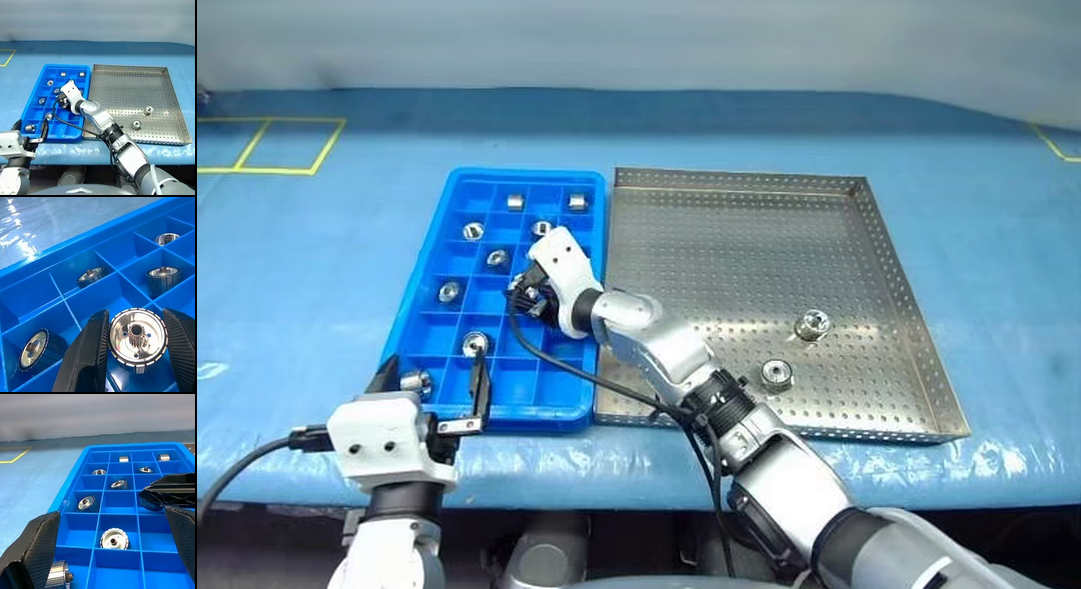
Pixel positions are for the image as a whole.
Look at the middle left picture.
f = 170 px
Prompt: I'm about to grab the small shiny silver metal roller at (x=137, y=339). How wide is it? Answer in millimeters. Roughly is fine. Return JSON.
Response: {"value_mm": 35}

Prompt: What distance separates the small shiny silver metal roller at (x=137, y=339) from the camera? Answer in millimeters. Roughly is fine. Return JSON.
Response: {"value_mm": 92}

